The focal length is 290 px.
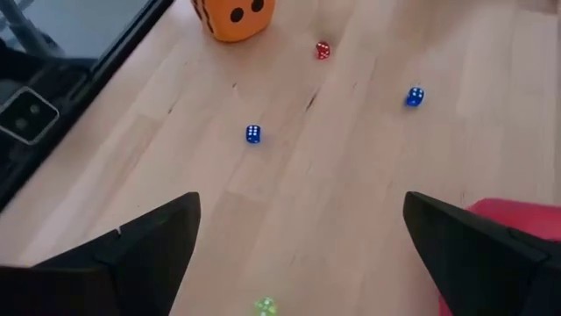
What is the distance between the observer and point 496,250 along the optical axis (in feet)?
0.221

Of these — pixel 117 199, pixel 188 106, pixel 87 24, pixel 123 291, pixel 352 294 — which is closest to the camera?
pixel 123 291

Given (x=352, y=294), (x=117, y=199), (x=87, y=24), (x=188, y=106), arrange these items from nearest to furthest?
(x=352, y=294) → (x=117, y=199) → (x=188, y=106) → (x=87, y=24)

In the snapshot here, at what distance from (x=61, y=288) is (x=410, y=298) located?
0.798 ft

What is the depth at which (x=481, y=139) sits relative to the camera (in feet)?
0.932

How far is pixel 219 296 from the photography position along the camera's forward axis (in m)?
0.228

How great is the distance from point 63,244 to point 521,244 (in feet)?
1.025

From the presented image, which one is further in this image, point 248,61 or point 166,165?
point 248,61

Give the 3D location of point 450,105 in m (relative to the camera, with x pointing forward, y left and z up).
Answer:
(0.303, -0.183, 0.054)

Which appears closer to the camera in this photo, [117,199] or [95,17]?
[117,199]

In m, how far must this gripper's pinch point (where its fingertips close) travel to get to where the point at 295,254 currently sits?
0.146

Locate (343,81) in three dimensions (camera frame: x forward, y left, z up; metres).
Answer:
(0.320, -0.072, 0.085)

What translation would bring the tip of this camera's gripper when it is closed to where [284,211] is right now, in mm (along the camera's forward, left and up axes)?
(148, 6, -31)

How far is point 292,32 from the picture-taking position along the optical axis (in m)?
0.355

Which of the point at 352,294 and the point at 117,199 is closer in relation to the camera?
the point at 352,294

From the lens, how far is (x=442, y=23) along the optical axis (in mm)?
357

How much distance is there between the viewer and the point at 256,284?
0.759ft

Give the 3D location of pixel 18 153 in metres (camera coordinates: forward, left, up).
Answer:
(0.274, 0.252, 0.003)

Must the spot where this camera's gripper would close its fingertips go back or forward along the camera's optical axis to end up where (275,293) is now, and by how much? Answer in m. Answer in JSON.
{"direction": "forward", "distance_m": 0.119}

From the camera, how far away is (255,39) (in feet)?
1.153

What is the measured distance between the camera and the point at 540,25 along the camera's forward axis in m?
0.350

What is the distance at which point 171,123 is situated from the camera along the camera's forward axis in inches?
11.85

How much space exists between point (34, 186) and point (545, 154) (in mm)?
496

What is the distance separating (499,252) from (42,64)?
39.4 centimetres

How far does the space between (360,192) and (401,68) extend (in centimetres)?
16.3

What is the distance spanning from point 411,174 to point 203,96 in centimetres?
22.9

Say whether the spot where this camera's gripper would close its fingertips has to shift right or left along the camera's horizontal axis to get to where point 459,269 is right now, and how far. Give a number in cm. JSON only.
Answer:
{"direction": "right", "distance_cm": 4.0}
